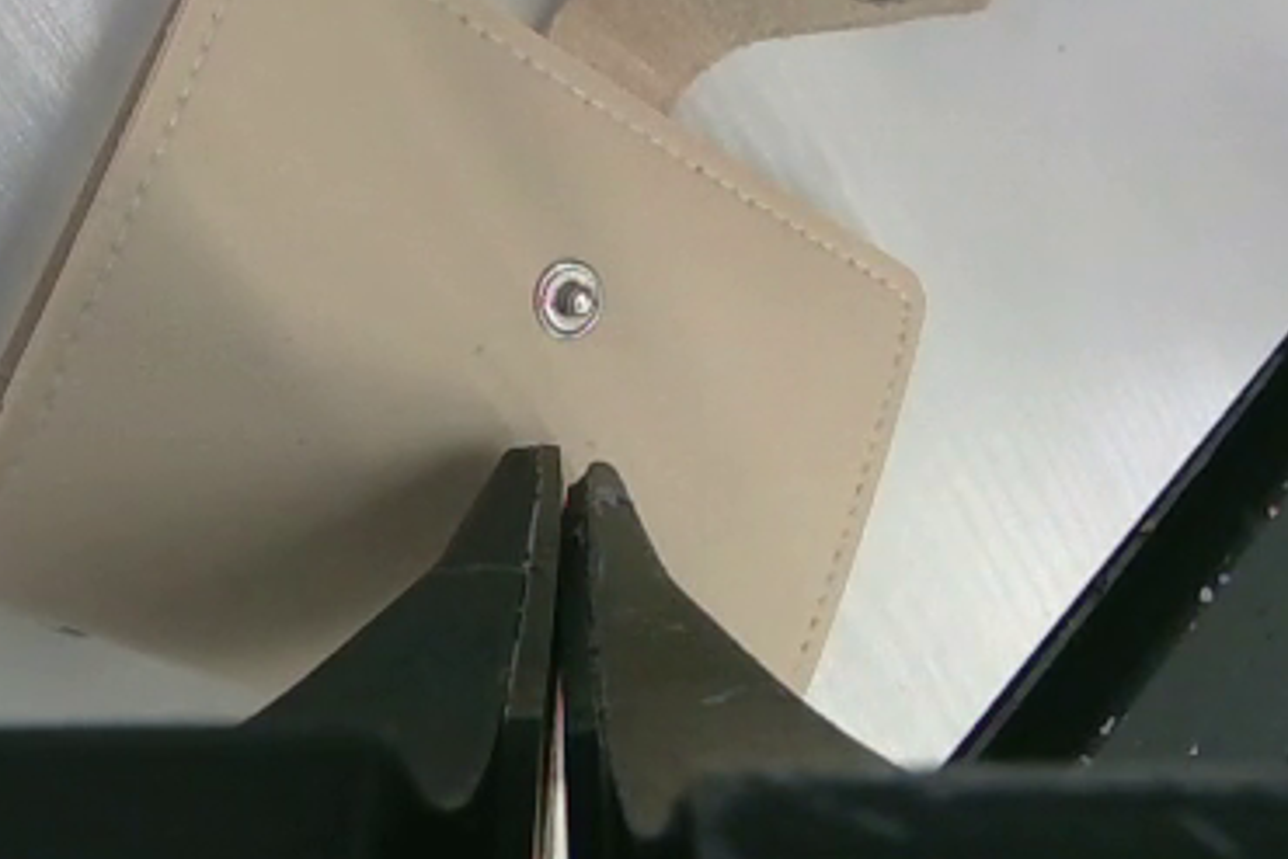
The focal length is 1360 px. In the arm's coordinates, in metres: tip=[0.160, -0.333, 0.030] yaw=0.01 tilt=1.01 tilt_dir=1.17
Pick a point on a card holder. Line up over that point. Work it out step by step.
Card holder: at (356, 321)
Where the gripper would land: (476, 483)
Offset right in the picture ≈ -0.023 m
Offset up in the picture ≈ 0.019 m
Picture right, in the arm's axes = (cos(yaw), sin(yaw)) = (cos(0.01), sin(0.01)) = (1.000, 0.010)
Picture up, in the arm's axes = (-sin(yaw), cos(yaw)) = (-0.010, 1.000)
Move = offset right * picture right + offset up * picture up = -0.023 * (1.000, 0.010) + 0.019 * (-0.010, 1.000) = (-0.023, 0.019) m
Target = tip + move = (0.160, -0.333) + (-0.023, 0.019) = (0.137, -0.314) m
Distance to move = sqrt((-0.023)^2 + 0.019^2) = 0.030 m
Lined up before moving (within 0.02 m)? 0.030 >= 0.02, so no
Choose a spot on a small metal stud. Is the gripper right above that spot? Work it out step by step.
Small metal stud: at (562, 300)
Where the gripper would land: (476, 483)
Offset right in the picture ≈ 0.001 m
Offset up in the picture ≈ 0.021 m
Picture right, in the arm's axes = (cos(yaw), sin(yaw)) = (cos(0.01), sin(0.01)) = (1.000, 0.010)
Picture up, in the arm's axes = (-sin(yaw), cos(yaw)) = (-0.010, 1.000)
Move = offset right * picture right + offset up * picture up = 0.001 * (1.000, 0.010) + 0.021 * (-0.010, 1.000) = (0.001, 0.021) m
Target = tip + move = (0.160, -0.333) + (0.001, 0.021) = (0.161, -0.312) m
Distance to move = sqrt(0.001^2 + 0.021^2) = 0.021 m
Lined up (within 0.02 m)? 0.021 >= 0.02, so no
